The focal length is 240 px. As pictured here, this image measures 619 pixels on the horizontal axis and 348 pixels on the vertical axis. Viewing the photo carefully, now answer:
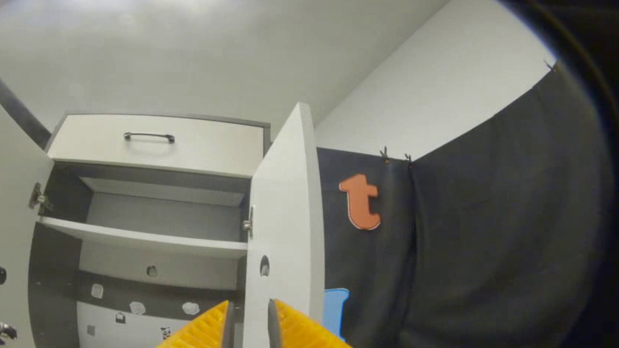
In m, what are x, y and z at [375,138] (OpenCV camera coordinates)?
(0.493, -0.301, 1.725)

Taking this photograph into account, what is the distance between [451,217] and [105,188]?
4.263ft

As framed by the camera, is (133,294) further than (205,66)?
No

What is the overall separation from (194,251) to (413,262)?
3.063 ft

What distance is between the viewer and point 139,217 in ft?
1.87

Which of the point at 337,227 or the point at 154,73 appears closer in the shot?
the point at 337,227

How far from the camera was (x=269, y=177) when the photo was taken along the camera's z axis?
370mm

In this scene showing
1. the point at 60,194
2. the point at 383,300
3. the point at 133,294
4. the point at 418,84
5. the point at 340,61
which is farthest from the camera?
the point at 340,61

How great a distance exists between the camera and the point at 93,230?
31.1cm

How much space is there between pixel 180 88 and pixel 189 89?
0.274ft

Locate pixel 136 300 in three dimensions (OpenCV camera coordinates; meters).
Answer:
(-0.464, 0.400, 0.447)

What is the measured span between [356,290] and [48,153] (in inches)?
42.69

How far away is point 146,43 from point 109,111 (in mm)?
1488

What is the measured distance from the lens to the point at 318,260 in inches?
7.66

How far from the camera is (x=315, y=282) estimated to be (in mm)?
184

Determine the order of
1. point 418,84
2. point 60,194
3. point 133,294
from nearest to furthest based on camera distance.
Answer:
point 60,194, point 133,294, point 418,84

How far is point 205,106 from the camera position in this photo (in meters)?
2.11

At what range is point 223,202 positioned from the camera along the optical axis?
2.130 feet

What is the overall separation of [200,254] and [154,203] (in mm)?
248

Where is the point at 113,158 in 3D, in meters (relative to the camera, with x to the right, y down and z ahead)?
(-0.395, -0.051, 0.374)

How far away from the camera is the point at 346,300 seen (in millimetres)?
775

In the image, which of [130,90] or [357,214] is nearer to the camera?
[357,214]

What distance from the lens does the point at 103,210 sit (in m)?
0.53
